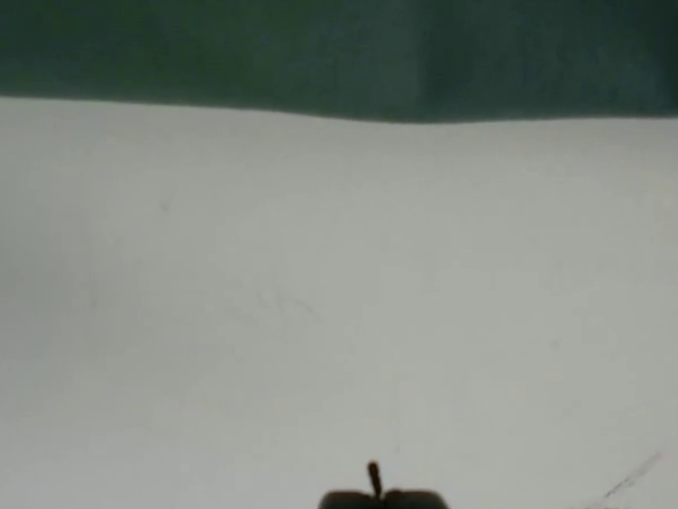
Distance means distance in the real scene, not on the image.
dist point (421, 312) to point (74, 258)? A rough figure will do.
8 centimeters.
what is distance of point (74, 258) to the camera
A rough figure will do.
23 centimeters.
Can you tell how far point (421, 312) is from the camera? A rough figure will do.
21 centimeters.
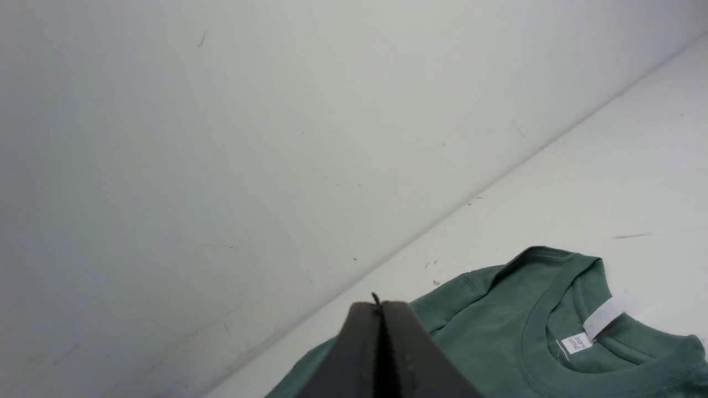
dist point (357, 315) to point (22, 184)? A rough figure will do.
79 centimeters.
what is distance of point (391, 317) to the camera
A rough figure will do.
10 centimeters.
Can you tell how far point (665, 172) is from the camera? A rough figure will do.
52 centimeters.
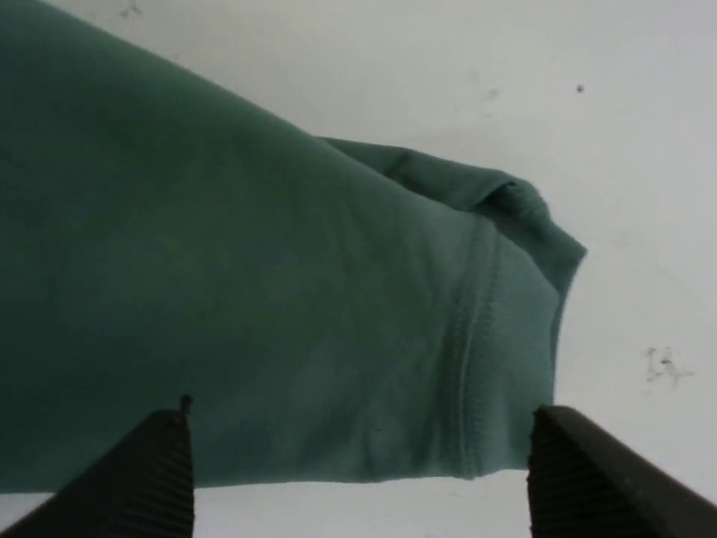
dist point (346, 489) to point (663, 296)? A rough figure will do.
13 centimeters.
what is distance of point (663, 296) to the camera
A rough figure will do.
23 centimeters.
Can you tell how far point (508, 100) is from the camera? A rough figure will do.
22 centimeters.
